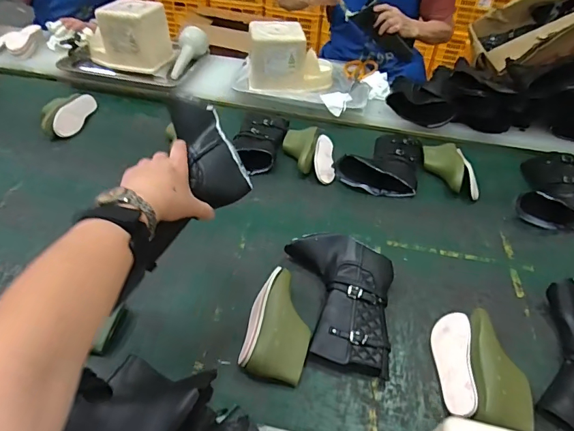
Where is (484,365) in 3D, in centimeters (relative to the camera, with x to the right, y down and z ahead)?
(29.4, 22.3, 61.8)

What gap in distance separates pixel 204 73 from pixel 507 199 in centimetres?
91.7

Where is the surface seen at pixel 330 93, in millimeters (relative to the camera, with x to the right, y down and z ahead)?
(129, -360, 1218)

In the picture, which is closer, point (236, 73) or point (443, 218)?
point (443, 218)

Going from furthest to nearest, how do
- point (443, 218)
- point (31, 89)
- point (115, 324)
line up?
point (31, 89)
point (443, 218)
point (115, 324)

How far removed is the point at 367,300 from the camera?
703 millimetres

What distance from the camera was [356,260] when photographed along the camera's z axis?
2.456ft

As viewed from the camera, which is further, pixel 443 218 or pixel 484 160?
pixel 484 160

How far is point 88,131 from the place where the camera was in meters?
1.098

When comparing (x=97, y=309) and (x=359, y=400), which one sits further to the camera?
(x=359, y=400)

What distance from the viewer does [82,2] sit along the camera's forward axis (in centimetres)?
149.1

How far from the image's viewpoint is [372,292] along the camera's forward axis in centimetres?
71.4

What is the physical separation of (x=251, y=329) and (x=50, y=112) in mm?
803

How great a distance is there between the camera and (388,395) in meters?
0.628

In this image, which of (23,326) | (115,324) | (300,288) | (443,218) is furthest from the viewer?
(443,218)

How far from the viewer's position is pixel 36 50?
51.66 inches

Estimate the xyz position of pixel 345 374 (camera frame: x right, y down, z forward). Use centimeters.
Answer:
(9.1, 24.5, 64.0)

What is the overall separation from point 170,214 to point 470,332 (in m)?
0.511

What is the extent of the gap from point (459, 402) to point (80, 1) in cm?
168.9

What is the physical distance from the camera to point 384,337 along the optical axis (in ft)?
2.215

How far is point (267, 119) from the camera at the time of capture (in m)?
1.112

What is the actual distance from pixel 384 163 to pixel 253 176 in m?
0.324

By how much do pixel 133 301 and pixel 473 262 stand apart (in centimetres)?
65.8
